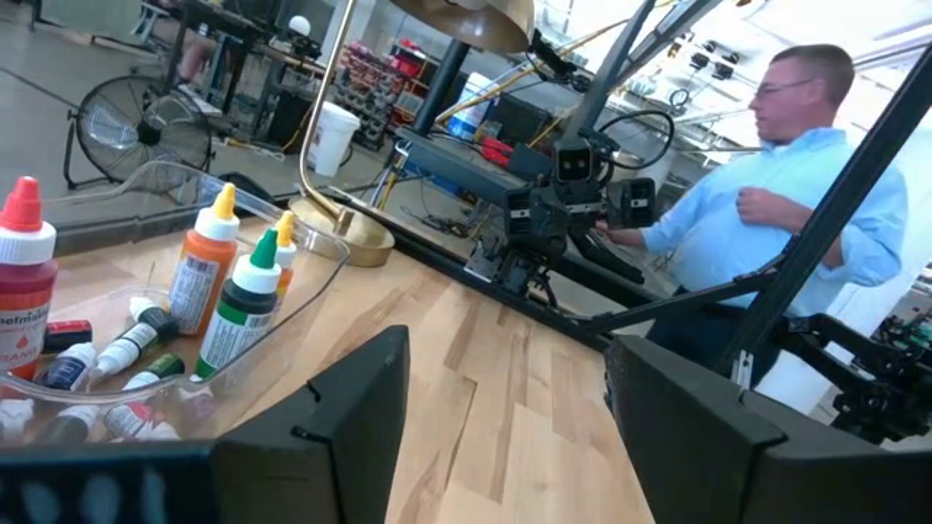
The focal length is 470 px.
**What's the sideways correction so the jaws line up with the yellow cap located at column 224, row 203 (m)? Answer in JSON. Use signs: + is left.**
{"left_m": 0.187}

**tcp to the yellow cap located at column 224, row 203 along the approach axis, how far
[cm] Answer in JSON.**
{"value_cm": 23.6}

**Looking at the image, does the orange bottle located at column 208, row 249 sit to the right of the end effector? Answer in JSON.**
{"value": false}

